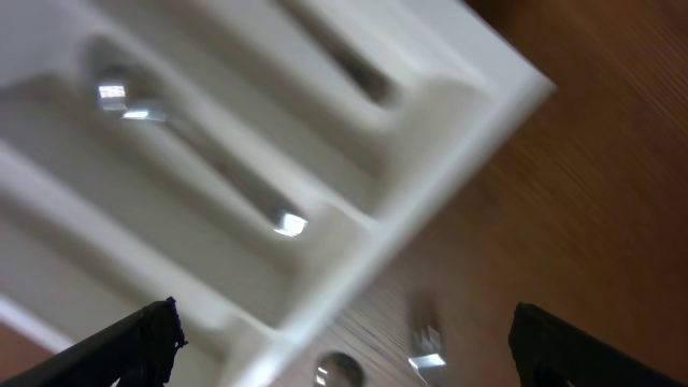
L/R of the metal utensil at pixel <130, 100> w.r.t. gripper	Left.
the metal utensil at pixel <130, 100> forward separation from the fingertips along the gripper's pointing direction	17 centimetres.
wrist-cam vertical offset from the tool axis to the metal utensil at pixel <130, 100>	Up 3 centimetres.
